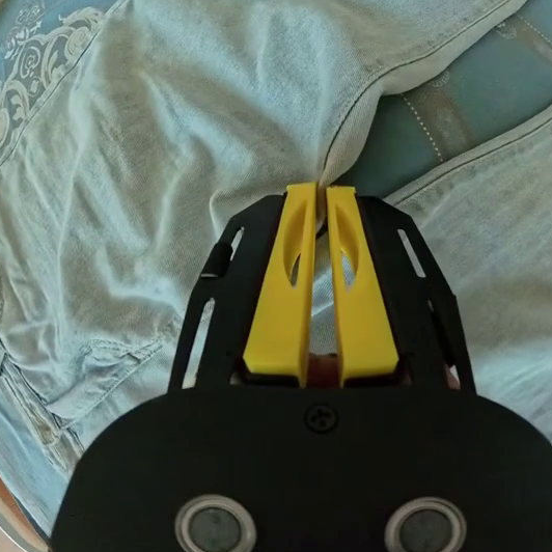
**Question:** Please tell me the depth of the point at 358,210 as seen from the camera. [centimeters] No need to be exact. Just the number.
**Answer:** 10

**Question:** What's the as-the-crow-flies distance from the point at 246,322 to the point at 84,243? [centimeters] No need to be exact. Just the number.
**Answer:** 17

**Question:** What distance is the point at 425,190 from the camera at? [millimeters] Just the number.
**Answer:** 162

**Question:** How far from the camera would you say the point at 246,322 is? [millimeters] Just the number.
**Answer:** 77

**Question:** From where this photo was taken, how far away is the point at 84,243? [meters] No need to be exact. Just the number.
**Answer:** 0.19

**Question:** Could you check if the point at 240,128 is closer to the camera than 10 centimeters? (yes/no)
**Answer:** No.

